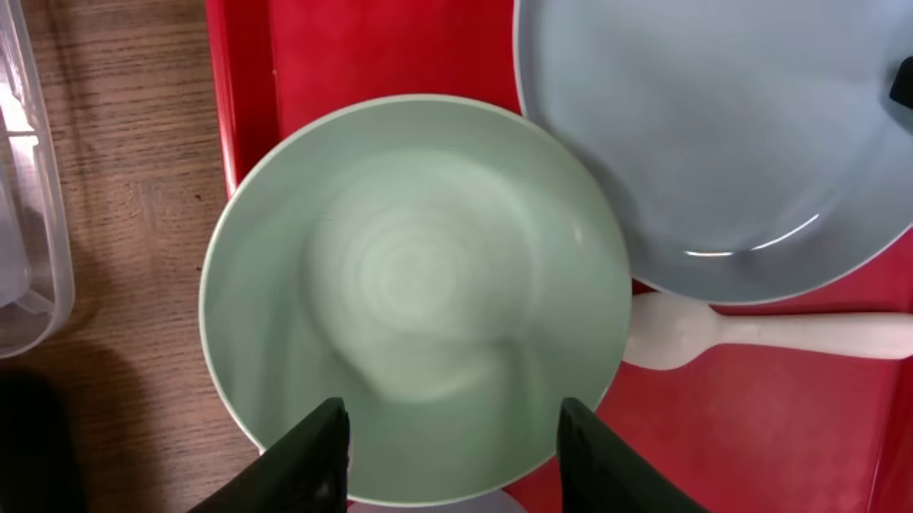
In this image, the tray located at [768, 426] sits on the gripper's right.
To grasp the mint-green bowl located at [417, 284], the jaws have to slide left.
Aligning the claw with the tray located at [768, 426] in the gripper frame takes 15 cm right and 9 cm down.
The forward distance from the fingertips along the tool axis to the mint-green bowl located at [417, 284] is 8 cm.
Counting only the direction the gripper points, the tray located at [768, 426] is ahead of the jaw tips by 9 cm.
